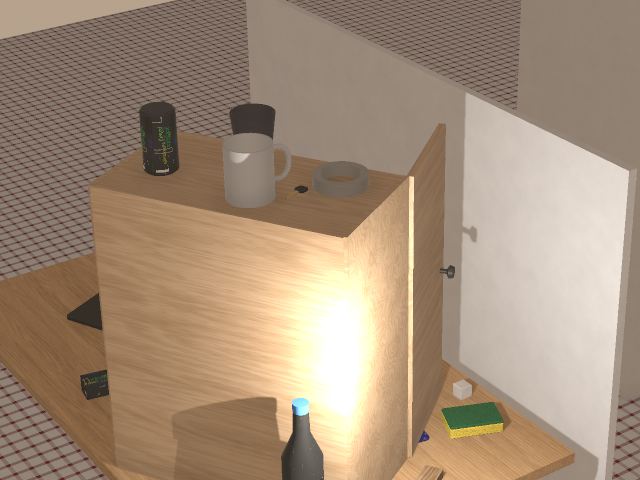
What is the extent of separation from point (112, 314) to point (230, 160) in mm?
432

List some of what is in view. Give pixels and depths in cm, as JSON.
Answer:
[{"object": "block", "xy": [462, 389], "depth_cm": 322.3}, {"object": "sponge", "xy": [472, 420], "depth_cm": 311.8}]

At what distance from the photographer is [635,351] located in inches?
175.31

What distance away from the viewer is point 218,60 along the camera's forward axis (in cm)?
710.7

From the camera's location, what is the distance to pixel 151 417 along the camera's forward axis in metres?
2.944

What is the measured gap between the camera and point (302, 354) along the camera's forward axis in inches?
106.58

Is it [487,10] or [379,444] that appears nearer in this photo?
[379,444]

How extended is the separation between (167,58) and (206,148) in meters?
4.328

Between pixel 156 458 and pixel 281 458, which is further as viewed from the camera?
pixel 156 458

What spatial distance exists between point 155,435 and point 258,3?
1290 millimetres

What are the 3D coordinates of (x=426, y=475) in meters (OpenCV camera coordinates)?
(0.206, 0.456, 2.970)

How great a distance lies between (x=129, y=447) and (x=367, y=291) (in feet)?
2.099

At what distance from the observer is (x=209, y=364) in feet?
9.242

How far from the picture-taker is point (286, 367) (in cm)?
273.7

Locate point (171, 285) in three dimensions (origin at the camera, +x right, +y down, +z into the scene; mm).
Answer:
(-269, 82, 2776)

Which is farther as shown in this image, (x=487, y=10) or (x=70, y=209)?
(x=487, y=10)

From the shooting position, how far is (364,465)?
2.840 m

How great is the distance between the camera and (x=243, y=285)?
2.700 meters
